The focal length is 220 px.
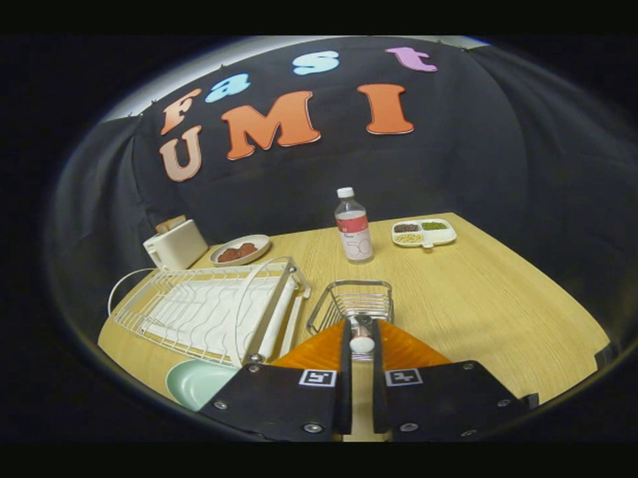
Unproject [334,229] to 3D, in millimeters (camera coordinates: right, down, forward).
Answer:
(48, -35, 674)

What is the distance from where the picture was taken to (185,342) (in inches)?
11.49

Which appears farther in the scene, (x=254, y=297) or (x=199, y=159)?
(x=199, y=159)

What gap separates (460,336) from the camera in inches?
8.04

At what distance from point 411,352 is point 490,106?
93.3 cm

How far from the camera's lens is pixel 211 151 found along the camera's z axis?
0.73m

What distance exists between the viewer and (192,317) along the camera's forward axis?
360 millimetres

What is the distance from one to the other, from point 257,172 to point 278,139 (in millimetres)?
157

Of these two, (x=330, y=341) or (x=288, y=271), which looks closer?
(x=330, y=341)

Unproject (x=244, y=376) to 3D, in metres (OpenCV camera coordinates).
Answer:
(-0.034, 0.063, 0.069)

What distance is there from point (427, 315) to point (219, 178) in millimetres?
850

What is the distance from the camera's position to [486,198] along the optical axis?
2.022 feet

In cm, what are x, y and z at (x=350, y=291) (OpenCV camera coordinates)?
(5.3, 10.5, 36.4)

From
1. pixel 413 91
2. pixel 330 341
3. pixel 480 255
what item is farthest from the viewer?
pixel 413 91

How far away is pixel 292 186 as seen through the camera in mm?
739

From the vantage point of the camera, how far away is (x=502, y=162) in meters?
0.55

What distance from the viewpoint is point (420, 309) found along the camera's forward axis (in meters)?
0.28

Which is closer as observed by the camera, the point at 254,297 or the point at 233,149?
the point at 254,297

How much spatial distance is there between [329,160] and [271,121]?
276 millimetres

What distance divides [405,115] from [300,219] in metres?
0.56

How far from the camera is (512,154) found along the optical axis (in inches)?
20.47

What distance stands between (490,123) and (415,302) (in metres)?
0.79

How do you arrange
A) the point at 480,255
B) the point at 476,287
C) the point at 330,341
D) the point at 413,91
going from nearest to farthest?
the point at 330,341 → the point at 476,287 → the point at 480,255 → the point at 413,91
